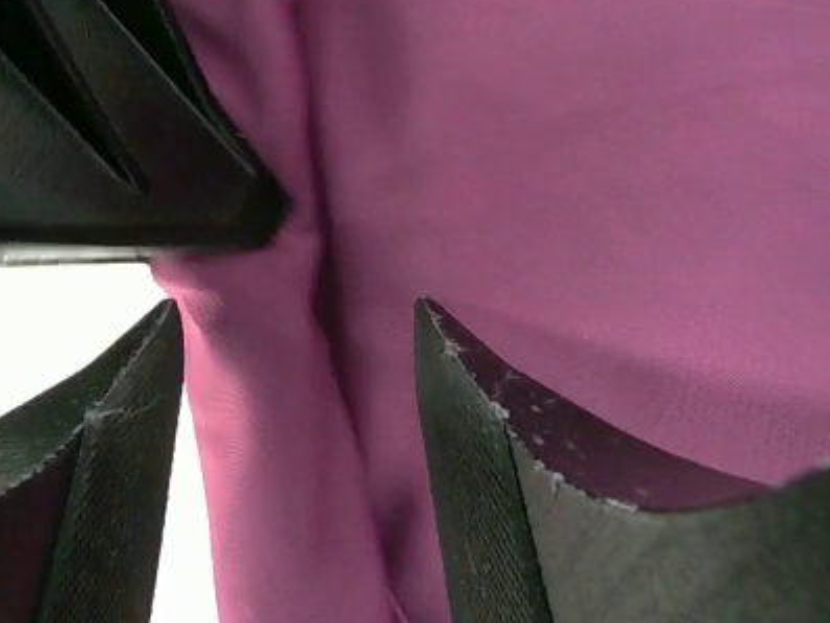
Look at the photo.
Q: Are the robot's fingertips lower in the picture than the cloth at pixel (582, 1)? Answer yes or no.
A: Yes.
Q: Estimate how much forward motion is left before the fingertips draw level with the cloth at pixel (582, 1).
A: About 3.2 cm along the axis.
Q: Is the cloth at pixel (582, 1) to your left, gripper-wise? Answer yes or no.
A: No
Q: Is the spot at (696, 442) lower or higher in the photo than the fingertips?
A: In the photo, the spot at (696, 442) appears lower than the fingertips.
